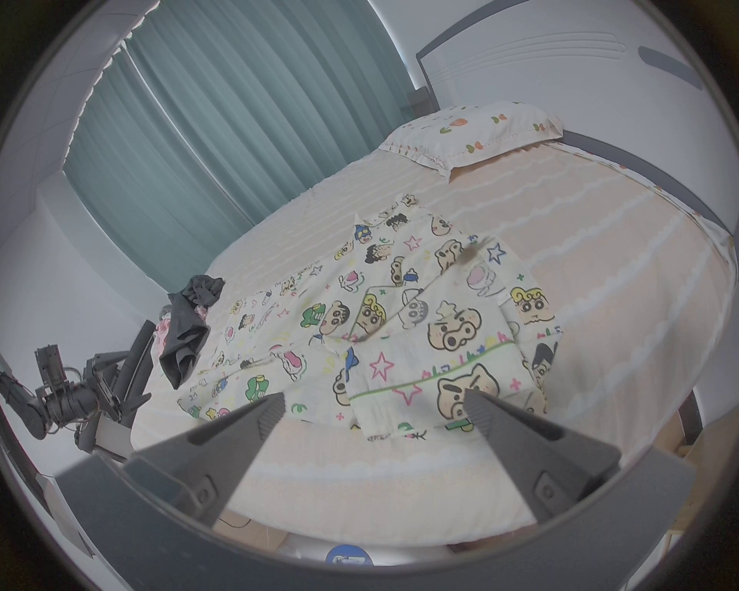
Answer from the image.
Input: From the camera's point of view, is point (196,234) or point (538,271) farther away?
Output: Between point (538,271) and point (196,234), the greater distance from the camera belongs to point (196,234).
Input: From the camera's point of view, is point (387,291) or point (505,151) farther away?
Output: Between point (505,151) and point (387,291), the greater distance from the camera belongs to point (505,151).
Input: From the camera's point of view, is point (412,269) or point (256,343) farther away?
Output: Between point (256,343) and point (412,269), the greater distance from the camera belongs to point (256,343).
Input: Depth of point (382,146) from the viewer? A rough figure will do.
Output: Along the camera's viewing axis, point (382,146) is 89 centimetres out.
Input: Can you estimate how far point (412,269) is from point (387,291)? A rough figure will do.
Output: In the real scene, point (387,291) and point (412,269) are separated by 4 centimetres, point to point.
